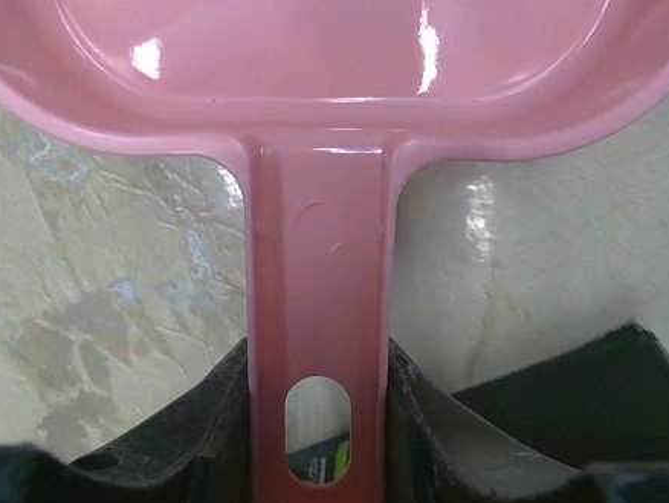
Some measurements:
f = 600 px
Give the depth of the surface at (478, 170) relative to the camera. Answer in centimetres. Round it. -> It's 17 cm away.
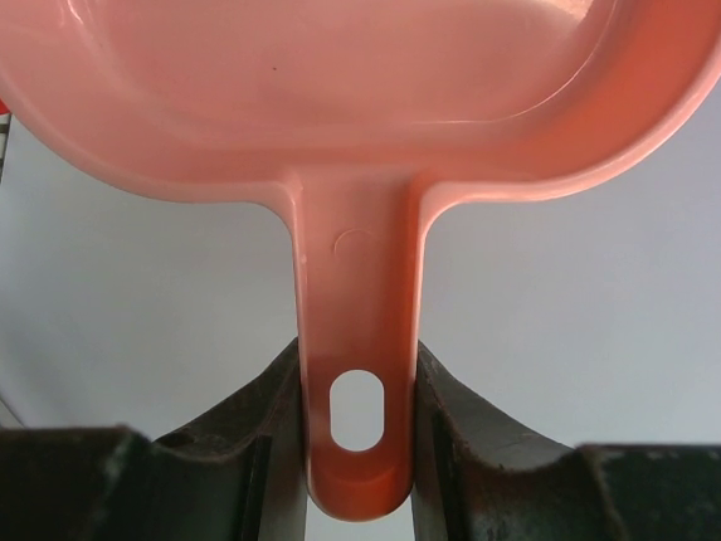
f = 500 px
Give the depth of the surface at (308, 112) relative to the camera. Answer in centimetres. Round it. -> It's 12 cm away.
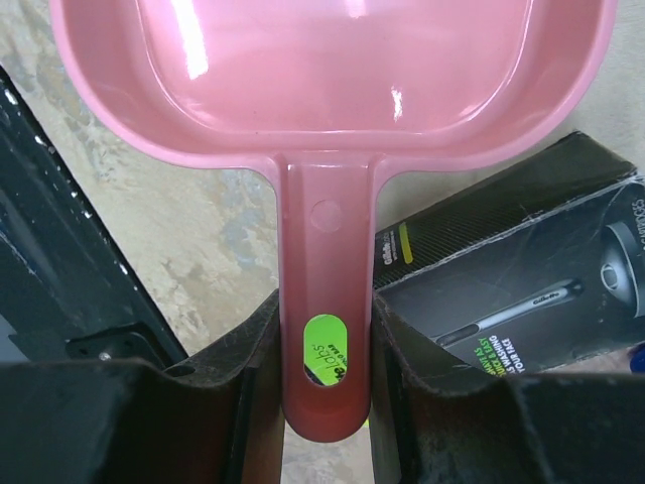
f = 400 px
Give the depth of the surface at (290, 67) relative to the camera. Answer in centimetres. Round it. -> It's 12 cm away.
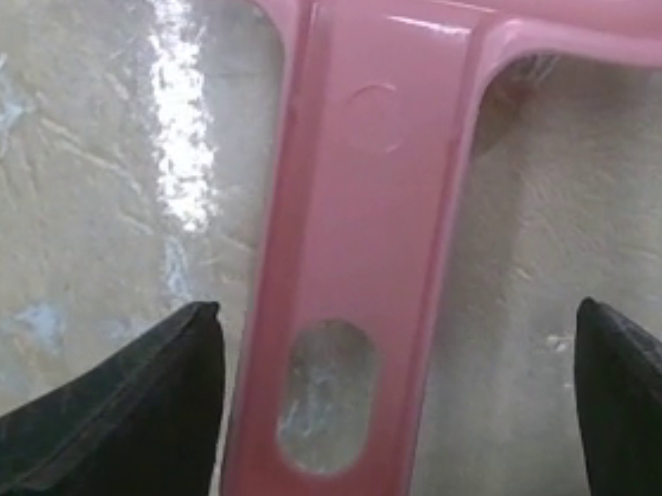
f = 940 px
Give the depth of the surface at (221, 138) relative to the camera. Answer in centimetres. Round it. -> It's 16 cm away.
